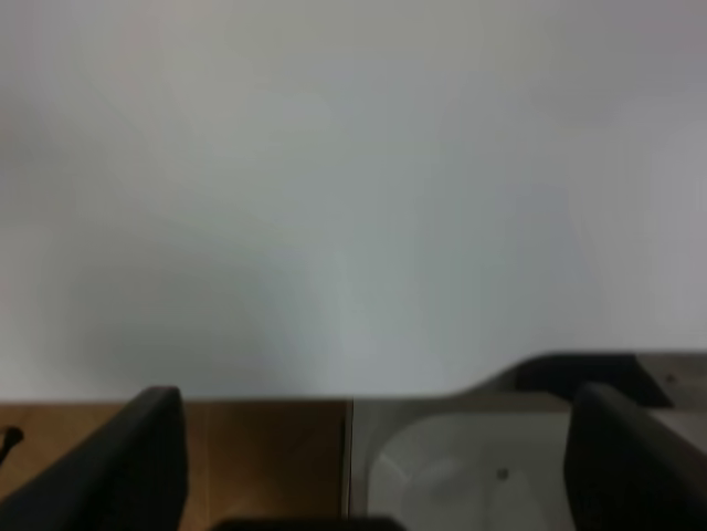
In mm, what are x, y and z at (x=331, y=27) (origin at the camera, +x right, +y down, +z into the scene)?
(-13, -111, 309)

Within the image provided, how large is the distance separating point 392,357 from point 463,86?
13.6 centimetres

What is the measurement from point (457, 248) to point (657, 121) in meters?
0.112

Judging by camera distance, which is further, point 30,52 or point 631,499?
point 30,52

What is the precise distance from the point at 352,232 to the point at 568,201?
0.349 ft

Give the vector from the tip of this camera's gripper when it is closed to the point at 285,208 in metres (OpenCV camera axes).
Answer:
(-0.039, -0.060, 0.199)

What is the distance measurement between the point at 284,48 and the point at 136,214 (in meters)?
0.104

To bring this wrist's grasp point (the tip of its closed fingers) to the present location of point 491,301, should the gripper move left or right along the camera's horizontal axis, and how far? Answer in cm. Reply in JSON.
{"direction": "right", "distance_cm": 6.3}

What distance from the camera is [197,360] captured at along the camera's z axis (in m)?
0.334

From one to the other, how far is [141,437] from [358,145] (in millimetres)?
234

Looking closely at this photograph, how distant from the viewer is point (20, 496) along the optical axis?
8.6 cm

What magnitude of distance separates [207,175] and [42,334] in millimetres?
112

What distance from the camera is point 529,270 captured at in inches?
13.17

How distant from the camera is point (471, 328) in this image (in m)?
0.338

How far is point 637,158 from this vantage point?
0.327m

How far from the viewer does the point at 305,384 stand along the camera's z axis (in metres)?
0.340

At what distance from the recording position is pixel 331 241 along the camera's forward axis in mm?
327

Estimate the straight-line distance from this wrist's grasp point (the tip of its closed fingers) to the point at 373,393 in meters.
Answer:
0.222

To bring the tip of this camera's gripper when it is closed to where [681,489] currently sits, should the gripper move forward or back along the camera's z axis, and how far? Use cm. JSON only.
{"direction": "back", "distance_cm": 3.7}

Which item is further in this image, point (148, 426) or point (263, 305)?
point (263, 305)

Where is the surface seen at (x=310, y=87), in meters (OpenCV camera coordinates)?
(-0.023, -0.085, 0.313)

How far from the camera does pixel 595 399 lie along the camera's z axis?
0.371 ft

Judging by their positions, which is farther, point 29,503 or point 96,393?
point 96,393

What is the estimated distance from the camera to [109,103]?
0.309 m

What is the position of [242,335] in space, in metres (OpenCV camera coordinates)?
(-0.058, 0.033, 0.333)
